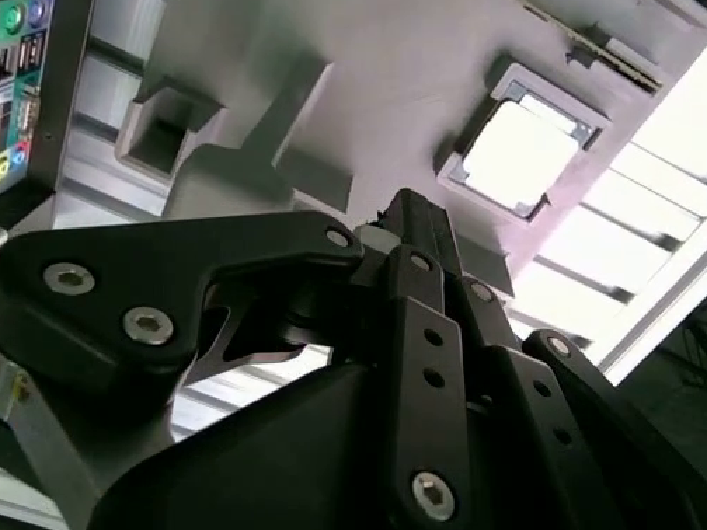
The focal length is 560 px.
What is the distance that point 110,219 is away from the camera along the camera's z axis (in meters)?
0.315

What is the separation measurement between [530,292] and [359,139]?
13.6cm

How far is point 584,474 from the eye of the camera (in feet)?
0.249

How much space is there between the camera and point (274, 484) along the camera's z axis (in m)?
0.064

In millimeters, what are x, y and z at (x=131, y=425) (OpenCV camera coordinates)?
(-28, 21, 72)

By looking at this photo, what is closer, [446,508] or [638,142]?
[446,508]

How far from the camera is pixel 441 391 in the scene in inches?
3.18

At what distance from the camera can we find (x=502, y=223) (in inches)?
11.55

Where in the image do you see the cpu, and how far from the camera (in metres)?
(516,157), 0.256 metres

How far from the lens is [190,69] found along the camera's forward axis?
263 mm

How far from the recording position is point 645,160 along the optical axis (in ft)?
0.897

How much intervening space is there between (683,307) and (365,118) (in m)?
0.216

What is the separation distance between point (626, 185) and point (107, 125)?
26.8 cm

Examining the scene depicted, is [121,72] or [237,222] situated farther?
[121,72]

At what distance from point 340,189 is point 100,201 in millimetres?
140

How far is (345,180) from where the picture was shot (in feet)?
0.918

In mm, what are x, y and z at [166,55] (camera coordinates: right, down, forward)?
(-87, -98, 260)

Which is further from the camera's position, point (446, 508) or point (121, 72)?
point (121, 72)
